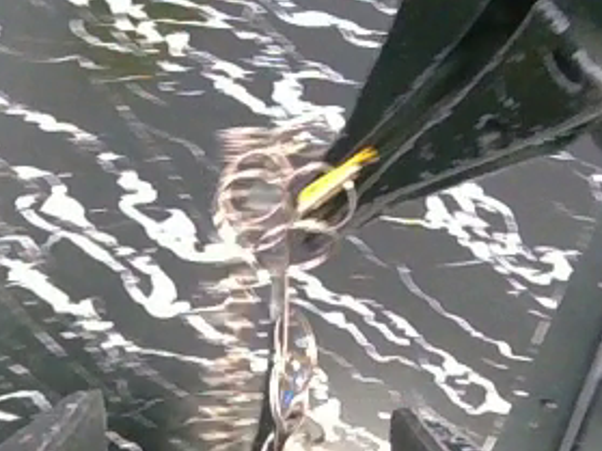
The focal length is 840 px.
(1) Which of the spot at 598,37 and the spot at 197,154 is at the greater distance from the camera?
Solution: The spot at 197,154
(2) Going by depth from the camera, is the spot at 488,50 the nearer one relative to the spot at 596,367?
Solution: Yes
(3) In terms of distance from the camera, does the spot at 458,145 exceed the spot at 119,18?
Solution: No
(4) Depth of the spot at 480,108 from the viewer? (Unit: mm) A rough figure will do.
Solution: 179mm
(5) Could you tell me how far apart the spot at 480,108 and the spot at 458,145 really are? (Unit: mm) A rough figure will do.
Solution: 12mm
